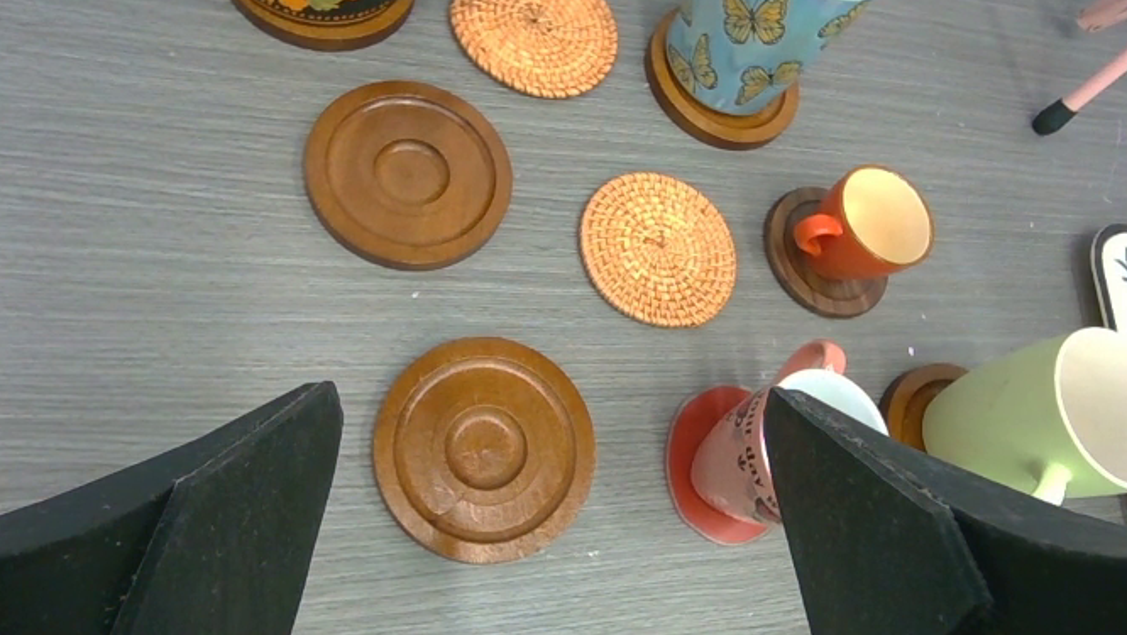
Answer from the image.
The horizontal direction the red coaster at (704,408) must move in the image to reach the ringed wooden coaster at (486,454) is left.
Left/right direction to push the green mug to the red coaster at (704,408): left.
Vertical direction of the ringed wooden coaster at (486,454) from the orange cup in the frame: down
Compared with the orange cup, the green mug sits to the right in the photo.
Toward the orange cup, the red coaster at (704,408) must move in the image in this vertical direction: up.
